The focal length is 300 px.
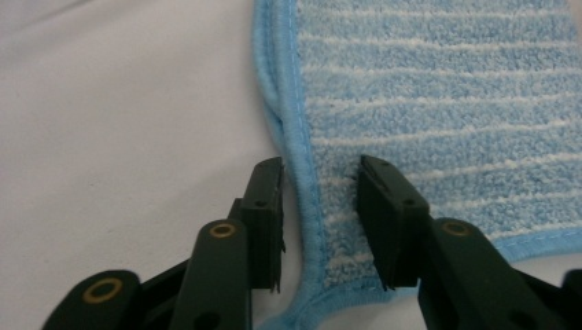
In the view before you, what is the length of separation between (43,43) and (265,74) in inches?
3.80

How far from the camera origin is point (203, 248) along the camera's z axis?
0.062m

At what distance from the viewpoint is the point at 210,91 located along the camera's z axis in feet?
0.418

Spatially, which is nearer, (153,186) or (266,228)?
(266,228)

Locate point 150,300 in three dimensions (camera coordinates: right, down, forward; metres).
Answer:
(-0.029, 0.027, 0.060)

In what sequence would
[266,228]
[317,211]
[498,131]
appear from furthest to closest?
1. [498,131]
2. [317,211]
3. [266,228]

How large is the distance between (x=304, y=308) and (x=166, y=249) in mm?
51

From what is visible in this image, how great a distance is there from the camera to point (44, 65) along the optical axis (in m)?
0.121

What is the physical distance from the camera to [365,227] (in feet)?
0.292

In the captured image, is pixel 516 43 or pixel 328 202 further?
pixel 516 43

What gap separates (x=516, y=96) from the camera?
0.419 ft

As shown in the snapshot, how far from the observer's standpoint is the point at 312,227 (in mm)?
95

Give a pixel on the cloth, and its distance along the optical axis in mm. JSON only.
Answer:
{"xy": [439, 103], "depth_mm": 119}

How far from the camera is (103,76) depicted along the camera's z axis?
123 millimetres

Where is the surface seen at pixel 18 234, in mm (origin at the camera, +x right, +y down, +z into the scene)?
(-90, 23, 98)

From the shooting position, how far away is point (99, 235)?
10.1 cm

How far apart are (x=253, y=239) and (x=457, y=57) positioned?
4.73 inches

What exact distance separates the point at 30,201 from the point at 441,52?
0.554 ft
